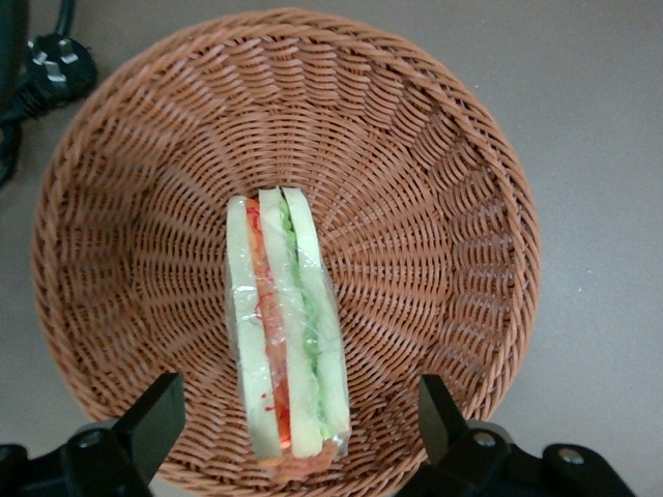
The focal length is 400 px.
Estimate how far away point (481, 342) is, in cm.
24.5
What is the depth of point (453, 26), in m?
0.264
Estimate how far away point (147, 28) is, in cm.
26.6
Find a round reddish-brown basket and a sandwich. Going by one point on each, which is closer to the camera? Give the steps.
Round reddish-brown basket: at (435, 207), depth ~ 26.6 cm
Sandwich: at (285, 331), depth ~ 18.8 cm
Compare the depths: 18.8 < 26.6
Answer: sandwich
